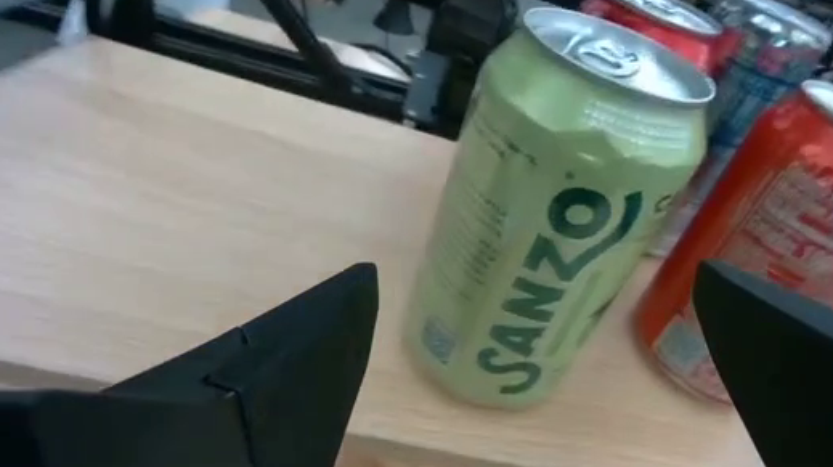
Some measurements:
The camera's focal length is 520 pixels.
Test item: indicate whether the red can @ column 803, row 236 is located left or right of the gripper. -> right
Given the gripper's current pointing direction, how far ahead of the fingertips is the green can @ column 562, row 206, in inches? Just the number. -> 1.1
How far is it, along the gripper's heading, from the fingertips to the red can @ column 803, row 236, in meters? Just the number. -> 0.058
